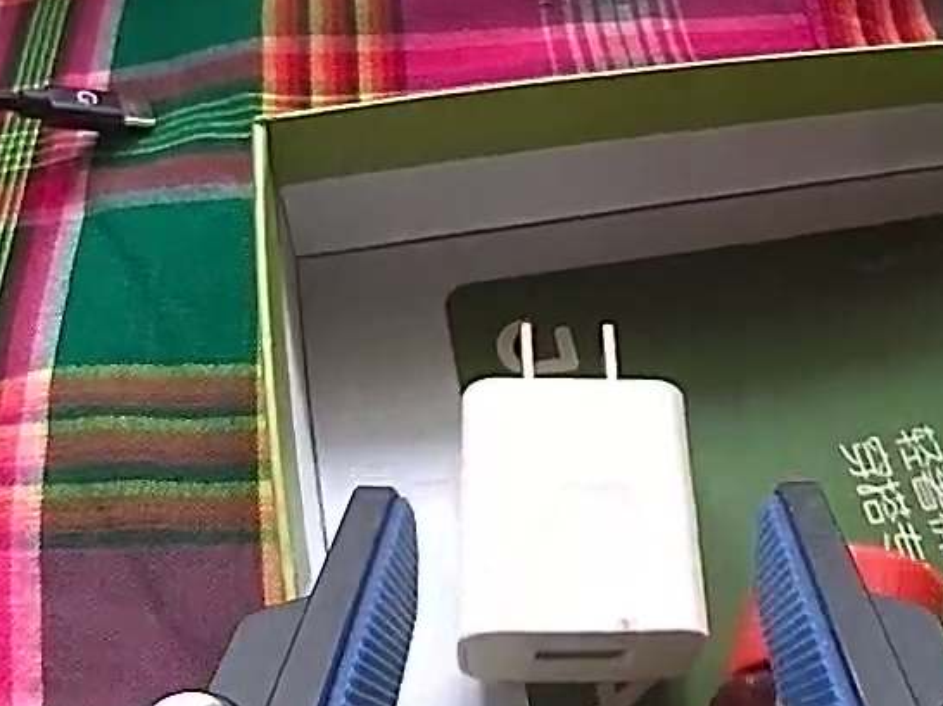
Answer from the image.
Is the box near 805,232 closer to the camera or farther from it than the white charger?
Answer: farther
The white charger wider than 0.018 metres? Yes or no?
Answer: Yes
Relative position in the image: is the white charger right or left of the box near 805,232?
Answer: left
To get the box near 805,232 to the white charger, which way does it have to go in the frame: down or up?
Answer: down
